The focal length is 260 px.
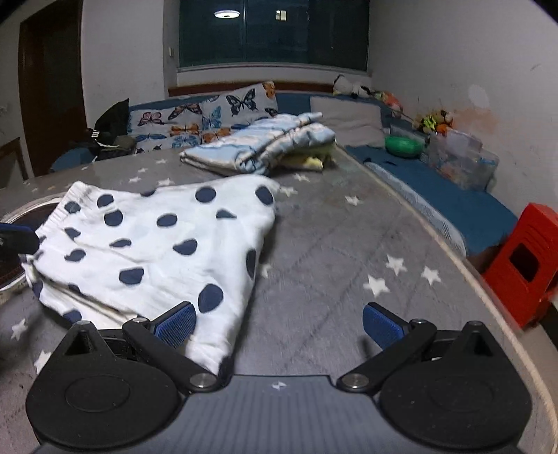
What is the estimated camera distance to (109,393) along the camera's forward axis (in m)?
0.043

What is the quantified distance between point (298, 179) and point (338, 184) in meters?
0.063

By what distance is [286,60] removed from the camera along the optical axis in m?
2.337

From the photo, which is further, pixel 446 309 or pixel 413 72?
pixel 413 72

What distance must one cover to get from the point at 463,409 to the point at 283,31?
124.05 inches

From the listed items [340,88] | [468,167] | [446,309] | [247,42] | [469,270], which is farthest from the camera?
[247,42]

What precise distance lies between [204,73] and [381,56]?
1.873m

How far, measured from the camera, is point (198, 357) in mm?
123

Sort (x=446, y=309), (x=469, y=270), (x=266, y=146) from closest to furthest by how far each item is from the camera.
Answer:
(x=446, y=309) → (x=469, y=270) → (x=266, y=146)

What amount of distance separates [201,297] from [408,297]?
0.163 m

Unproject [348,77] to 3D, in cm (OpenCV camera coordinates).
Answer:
(76.6, -182.5, 237.9)

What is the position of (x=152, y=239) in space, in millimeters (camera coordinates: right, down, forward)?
(-110, -2, 207)

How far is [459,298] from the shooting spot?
0.625ft

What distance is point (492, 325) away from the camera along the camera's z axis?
0.527 ft

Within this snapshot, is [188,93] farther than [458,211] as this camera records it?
Yes

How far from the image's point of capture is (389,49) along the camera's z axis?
192.8cm

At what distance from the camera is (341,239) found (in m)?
0.262

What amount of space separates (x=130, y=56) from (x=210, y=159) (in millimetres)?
2108

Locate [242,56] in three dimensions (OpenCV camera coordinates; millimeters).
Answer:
(-391, -1995, 2252)

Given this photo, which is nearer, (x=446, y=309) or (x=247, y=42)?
(x=446, y=309)

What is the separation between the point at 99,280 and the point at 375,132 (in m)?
2.111

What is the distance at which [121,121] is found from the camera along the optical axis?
5.277 ft

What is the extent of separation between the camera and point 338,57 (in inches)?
93.03
